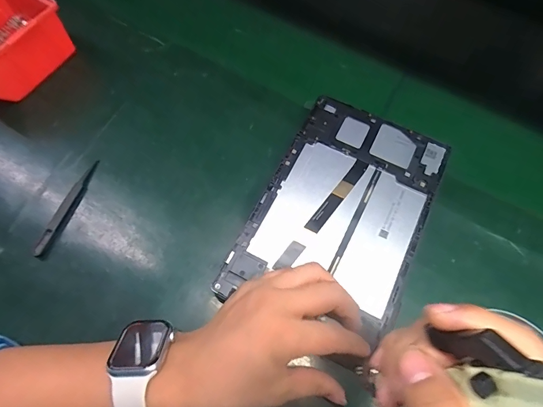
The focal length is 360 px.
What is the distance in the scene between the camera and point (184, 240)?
35.7 cm

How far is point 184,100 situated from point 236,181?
120 mm

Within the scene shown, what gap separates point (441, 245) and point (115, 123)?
37.3cm

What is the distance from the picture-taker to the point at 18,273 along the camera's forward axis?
1.094 ft

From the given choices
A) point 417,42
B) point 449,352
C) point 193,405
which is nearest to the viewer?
point 449,352

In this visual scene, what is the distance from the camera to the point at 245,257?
327 millimetres

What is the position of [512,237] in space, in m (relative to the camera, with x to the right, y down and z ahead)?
(0.244, 0.034, 0.363)

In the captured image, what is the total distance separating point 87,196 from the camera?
1.221ft

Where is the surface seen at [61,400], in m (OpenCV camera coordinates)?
(-0.142, 0.134, 0.243)

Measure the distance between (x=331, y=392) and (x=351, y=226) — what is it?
0.143 m

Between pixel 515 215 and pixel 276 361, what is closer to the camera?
pixel 276 361

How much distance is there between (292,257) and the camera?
0.327m

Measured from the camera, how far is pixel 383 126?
383 millimetres

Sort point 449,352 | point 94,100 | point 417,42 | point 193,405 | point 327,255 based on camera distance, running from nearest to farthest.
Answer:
point 449,352, point 193,405, point 327,255, point 94,100, point 417,42

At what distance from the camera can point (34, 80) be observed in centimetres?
41.3

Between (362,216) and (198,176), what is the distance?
6.84 inches

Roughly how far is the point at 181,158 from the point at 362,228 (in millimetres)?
204

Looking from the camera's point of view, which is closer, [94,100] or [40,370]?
[40,370]

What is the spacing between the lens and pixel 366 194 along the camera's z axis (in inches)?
13.82

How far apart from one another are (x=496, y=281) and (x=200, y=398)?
11.56 inches

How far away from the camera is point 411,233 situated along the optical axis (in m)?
0.339

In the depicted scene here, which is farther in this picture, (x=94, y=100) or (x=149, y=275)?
(x=94, y=100)

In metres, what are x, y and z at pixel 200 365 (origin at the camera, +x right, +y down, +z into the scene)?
(-0.049, 0.112, 0.247)
